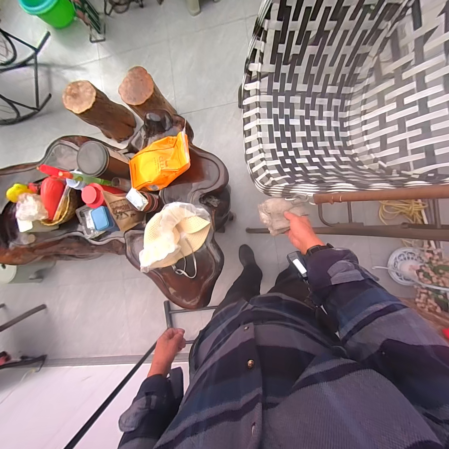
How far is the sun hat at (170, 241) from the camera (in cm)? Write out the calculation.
Endpoints: (138, 257), (210, 214)
Physical size ~ 30.4 cm
Size in pixels = sqrt((210 - 138)**2 + (257 - 214)**2) = 84 px
Focal length ~ 190 px
Distance = focal length * physical size / size in pixels = 190 * 30.4 / 84 = 68.8 cm
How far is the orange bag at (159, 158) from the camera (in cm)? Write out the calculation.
Endpoints: (130, 178), (188, 148)
Physical size ~ 25.4 cm
Size in pixels = sqrt((188 - 130)**2 + (178 - 148)**2) = 65 px
Distance = focal length * physical size / size in pixels = 190 * 25.4 / 65 = 74.2 cm
